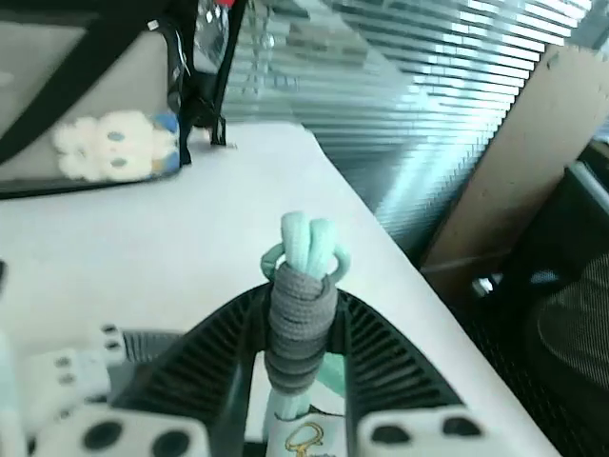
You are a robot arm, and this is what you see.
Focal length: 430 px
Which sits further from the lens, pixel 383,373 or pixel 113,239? pixel 113,239
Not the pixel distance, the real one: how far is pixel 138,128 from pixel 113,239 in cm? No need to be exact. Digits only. 12
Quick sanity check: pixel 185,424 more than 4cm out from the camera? Yes
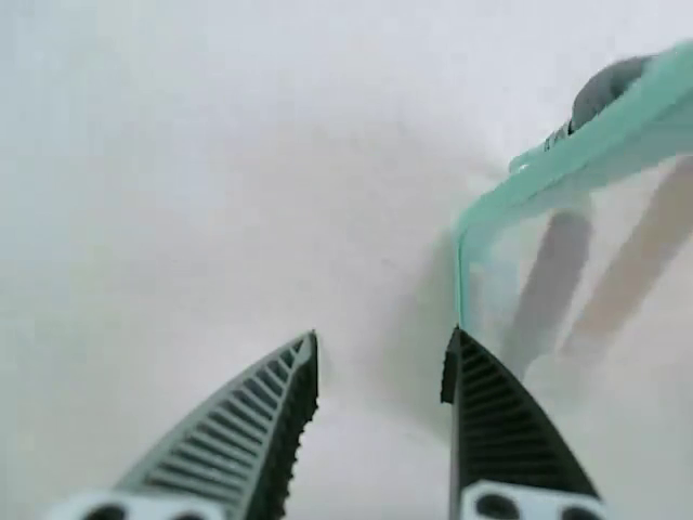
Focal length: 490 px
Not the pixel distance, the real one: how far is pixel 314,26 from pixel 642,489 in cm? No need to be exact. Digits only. 27
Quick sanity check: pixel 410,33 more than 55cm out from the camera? No
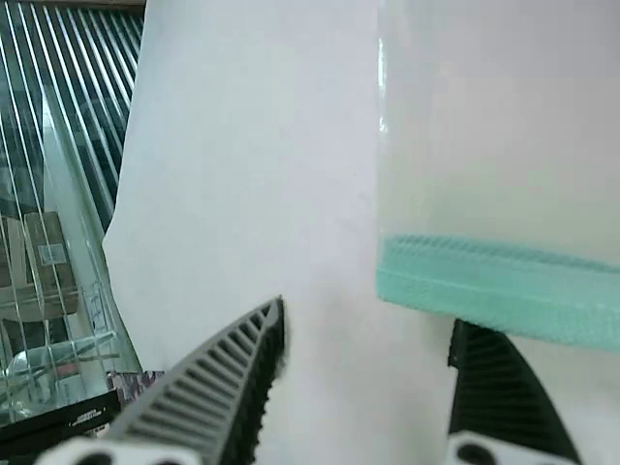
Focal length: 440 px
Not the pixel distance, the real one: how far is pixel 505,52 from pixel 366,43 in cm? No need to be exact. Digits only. 6
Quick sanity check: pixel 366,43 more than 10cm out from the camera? Yes
